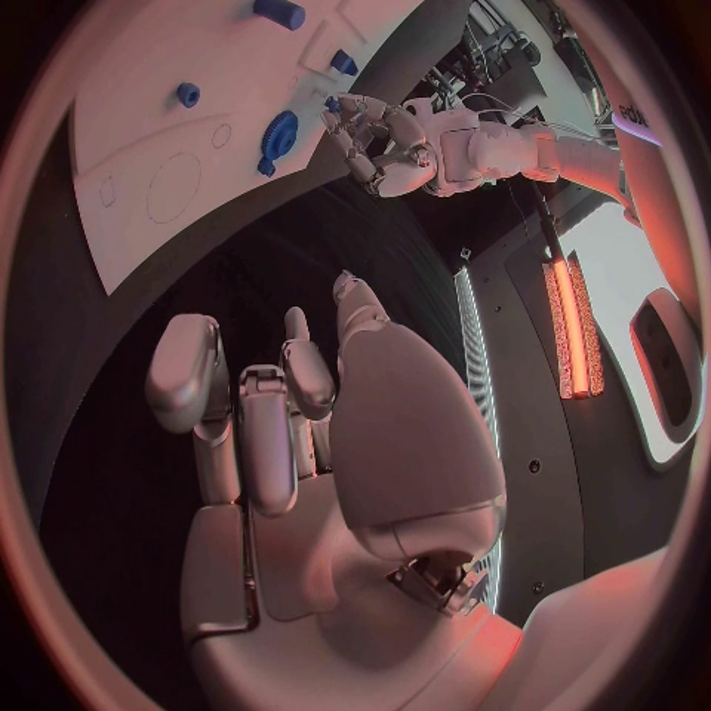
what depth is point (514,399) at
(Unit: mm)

The camera is 1432 mm from point (514,399).

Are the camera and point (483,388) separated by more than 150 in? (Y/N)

N

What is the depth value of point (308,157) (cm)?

Around 32.2 cm.

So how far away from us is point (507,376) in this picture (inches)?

I'd say 62.5 in.

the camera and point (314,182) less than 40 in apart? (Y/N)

Y

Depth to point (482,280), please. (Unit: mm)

Maybe 2401 mm.

